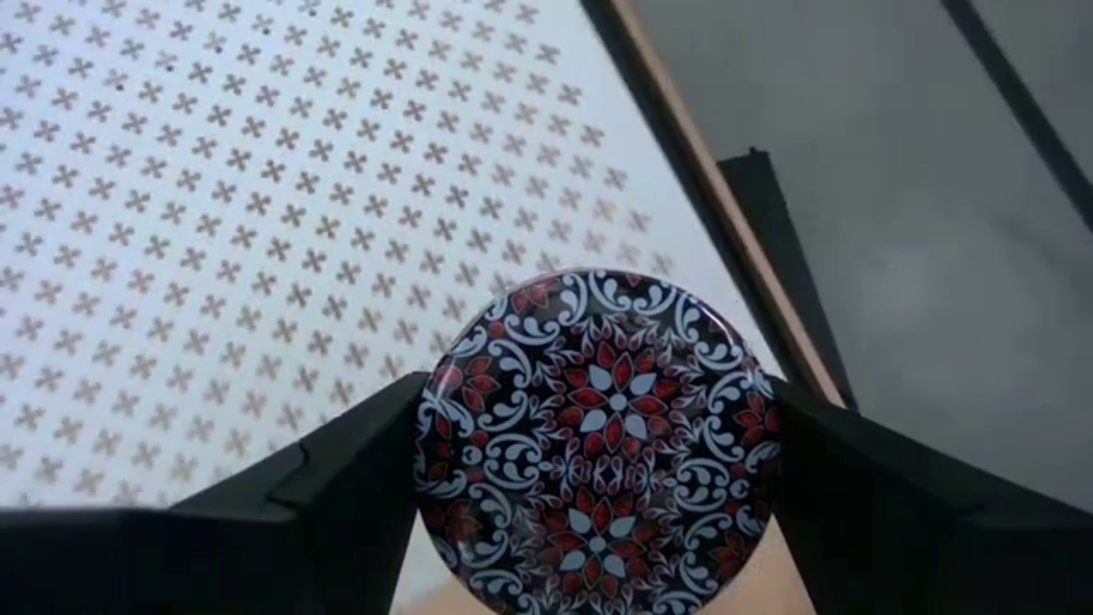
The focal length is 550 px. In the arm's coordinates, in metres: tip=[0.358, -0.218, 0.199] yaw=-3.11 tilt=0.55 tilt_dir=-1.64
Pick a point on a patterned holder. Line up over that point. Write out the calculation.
Patterned holder: at (598, 434)
Spot straight below the gripper: (598, 400)
Gap right in the image ≈ -0.003 m
Gap up in the image ≈ -0.006 m
Image right, in the arm's axes = (cos(yaw), sin(yaw)) = (cos(-3.11), sin(-3.11)) = (-1.000, -0.032)
Image up, in the arm's axes = (-sin(yaw), cos(yaw)) = (0.032, -1.000)
Move = gap right × image right + gap up × image up = -0.003 × (-1.000, -0.032) + (-0.006) × (0.032, -1.000) = (0.003, 0.006) m
Goal = tip + move = (0.358, -0.218) + (0.003, 0.006) = (0.361, -0.212) m
Length of the move = √(0.003² + 0.006²) = 0.007 m
Lined up to begin with (within 0.02 m)? 0.007 < 0.02, so yes
